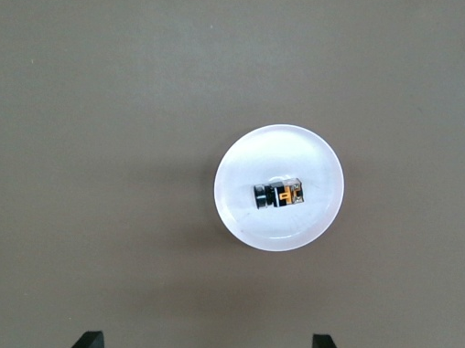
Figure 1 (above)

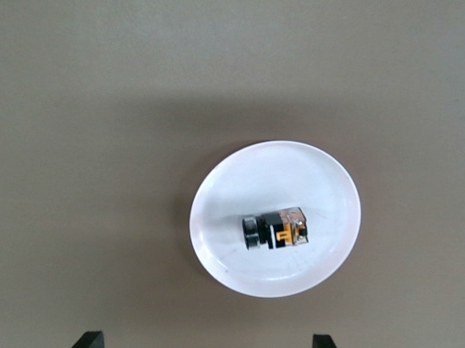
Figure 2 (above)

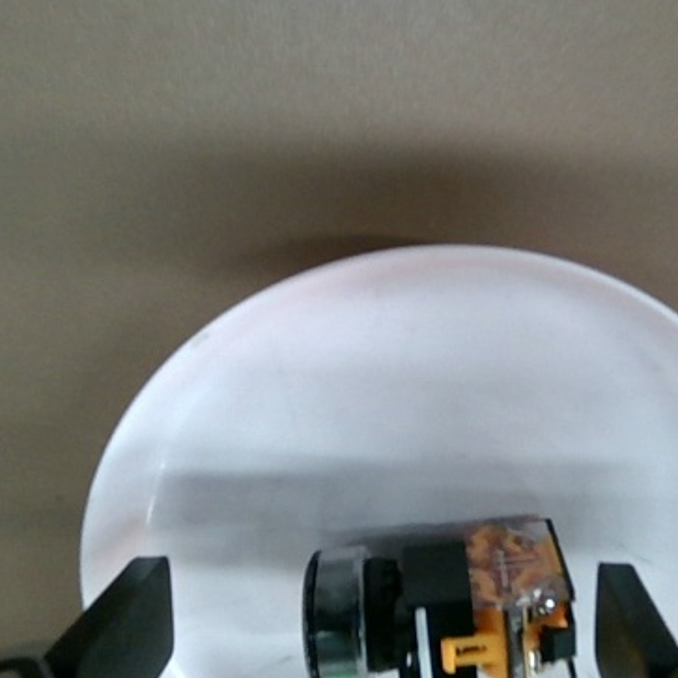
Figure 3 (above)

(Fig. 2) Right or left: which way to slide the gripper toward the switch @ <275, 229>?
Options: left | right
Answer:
right
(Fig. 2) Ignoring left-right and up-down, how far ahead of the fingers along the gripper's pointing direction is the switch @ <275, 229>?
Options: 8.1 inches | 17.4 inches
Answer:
8.1 inches
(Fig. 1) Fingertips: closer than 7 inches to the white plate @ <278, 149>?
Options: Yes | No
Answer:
No
